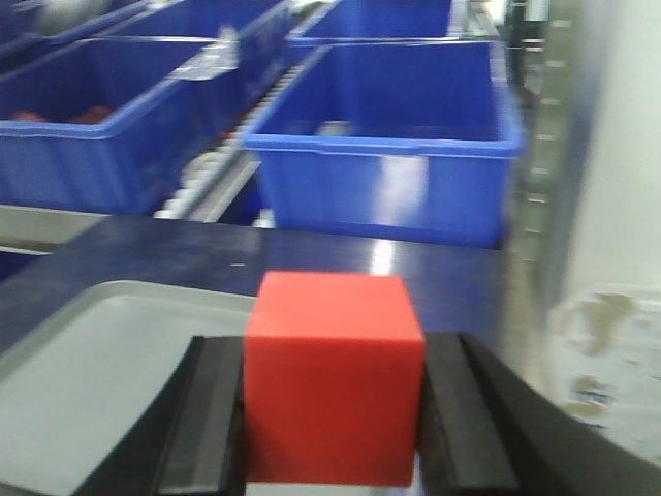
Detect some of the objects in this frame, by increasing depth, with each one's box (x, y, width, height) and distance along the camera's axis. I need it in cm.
1. gray tray: [0, 281, 254, 215]; 45.7 cm
2. blue plastic bin: [243, 42, 281, 206]; 65.5 cm
3. blue plastic bin: [0, 38, 240, 175]; 72.2 cm
4. blue plastic bin: [102, 0, 191, 109]; 122.1 cm
5. blue plastic bin: [287, 0, 179, 60]; 135.8 cm

